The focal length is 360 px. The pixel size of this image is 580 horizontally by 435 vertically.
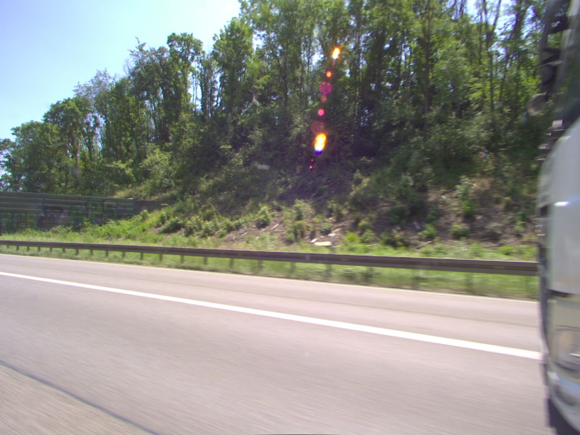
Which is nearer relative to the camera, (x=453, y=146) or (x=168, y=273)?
(x=168, y=273)

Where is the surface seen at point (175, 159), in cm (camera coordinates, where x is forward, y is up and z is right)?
(4718, 727, -1503)

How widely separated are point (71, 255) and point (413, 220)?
760 inches

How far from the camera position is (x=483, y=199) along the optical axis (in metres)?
22.2

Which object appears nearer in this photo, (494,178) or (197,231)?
(494,178)

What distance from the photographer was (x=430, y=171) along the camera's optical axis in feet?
97.3

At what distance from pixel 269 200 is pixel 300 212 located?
6871 mm

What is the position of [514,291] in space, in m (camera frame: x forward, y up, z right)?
(8.43, -1.72, 5.39)

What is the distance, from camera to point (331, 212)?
2581 cm

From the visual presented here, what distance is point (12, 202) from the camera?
34.1 m

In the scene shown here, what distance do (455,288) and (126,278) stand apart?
9231mm

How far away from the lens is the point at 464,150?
27.4 meters

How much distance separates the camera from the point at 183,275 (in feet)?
37.1

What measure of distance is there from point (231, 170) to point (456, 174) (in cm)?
2832

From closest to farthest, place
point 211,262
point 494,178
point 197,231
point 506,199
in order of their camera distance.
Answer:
1. point 211,262
2. point 506,199
3. point 494,178
4. point 197,231

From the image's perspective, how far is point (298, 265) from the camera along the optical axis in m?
12.5

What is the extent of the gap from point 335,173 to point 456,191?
13.6 metres

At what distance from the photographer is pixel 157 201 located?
37.1 meters

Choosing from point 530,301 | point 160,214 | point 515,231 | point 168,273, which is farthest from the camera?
point 160,214

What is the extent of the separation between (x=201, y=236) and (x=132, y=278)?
16.8m

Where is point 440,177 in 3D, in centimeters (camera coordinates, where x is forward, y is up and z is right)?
(2784, 306, 1188)

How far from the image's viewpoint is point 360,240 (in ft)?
68.2

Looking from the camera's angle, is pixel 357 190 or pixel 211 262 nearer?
pixel 211 262
